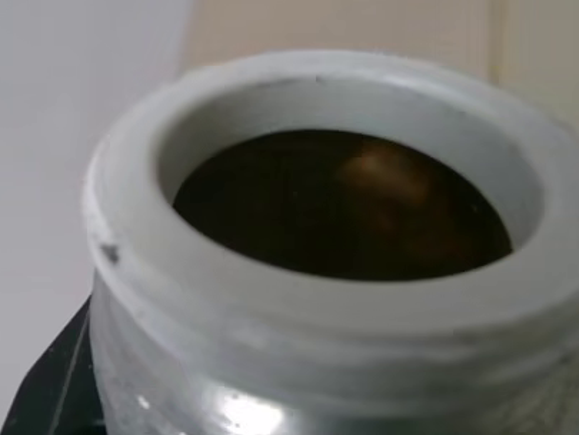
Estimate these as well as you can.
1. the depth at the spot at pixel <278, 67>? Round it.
approx. 7 centimetres
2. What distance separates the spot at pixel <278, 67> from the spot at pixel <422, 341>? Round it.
approx. 3 centimetres
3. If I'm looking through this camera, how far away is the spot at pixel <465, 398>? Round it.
approx. 6 centimetres
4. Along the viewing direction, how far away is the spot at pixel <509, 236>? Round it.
approx. 6 centimetres
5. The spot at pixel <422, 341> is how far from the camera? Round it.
approx. 6 centimetres
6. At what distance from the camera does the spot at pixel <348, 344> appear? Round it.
approx. 6 centimetres
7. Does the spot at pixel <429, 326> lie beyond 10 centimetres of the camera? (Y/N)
N
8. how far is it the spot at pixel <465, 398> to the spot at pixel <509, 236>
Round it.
approx. 2 centimetres
